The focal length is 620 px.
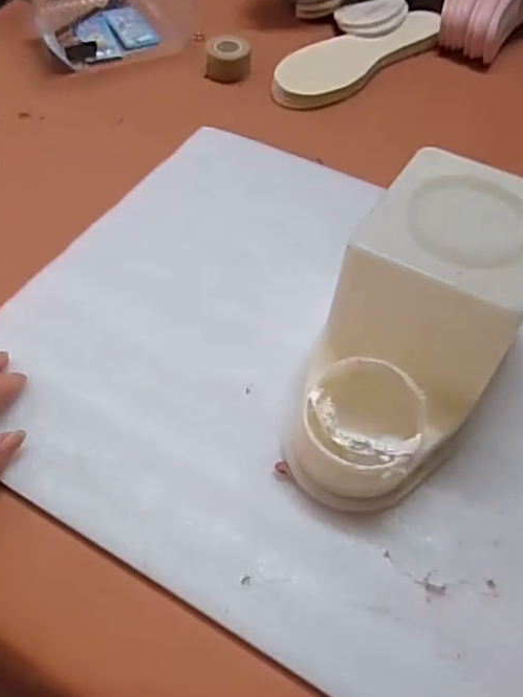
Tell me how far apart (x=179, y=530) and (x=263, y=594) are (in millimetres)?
59

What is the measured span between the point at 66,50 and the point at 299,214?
34.9cm

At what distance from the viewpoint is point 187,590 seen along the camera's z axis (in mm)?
326

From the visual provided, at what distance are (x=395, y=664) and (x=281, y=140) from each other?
0.46 m

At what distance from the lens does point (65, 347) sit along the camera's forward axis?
42.4 cm

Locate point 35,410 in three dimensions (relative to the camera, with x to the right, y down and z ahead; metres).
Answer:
(-0.146, 0.041, 0.391)

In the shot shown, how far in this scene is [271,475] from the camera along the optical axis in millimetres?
373

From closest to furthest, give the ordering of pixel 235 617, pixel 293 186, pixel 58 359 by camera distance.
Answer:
pixel 235 617 → pixel 58 359 → pixel 293 186

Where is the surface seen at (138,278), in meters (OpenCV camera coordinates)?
(-0.093, -0.052, 0.467)

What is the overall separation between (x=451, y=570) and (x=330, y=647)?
83 mm

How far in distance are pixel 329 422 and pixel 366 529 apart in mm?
66

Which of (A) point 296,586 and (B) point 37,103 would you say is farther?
(B) point 37,103

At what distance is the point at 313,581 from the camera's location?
33.4 cm

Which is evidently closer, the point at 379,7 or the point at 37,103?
the point at 37,103

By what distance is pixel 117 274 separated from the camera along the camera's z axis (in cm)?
46.7

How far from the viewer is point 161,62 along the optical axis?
0.67m

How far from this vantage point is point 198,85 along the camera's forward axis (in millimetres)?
644

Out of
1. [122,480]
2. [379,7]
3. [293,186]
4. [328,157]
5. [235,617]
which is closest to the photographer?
[235,617]

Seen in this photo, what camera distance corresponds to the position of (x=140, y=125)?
2.011 ft

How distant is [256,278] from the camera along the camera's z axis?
47.0 cm

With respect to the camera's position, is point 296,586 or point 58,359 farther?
point 58,359

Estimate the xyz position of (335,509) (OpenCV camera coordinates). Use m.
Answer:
(0.043, 0.094, 0.363)

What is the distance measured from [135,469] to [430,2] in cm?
65.2
